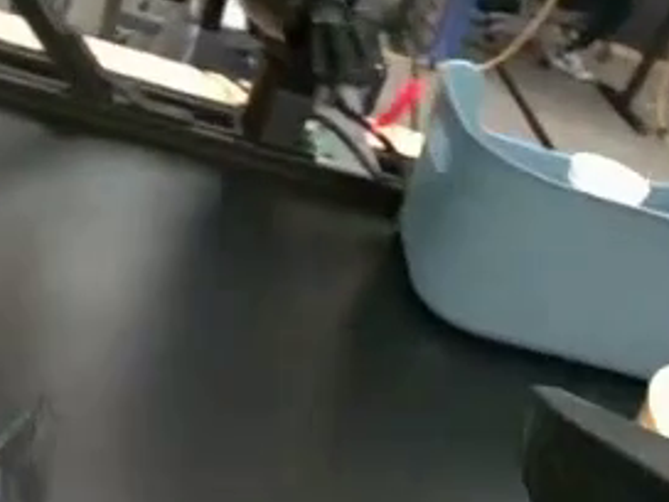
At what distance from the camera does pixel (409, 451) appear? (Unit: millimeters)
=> About 399 millimeters.
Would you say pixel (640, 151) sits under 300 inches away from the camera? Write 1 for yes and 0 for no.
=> 1
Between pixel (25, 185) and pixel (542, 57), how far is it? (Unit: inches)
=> Close to 147.4 inches.
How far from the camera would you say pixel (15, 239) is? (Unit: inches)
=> Depth: 17.0 inches.
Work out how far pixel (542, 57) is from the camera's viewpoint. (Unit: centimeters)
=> 394.1 centimeters.
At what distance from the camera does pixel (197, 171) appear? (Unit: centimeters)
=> Roughly 57.9 centimeters from the viewpoint.
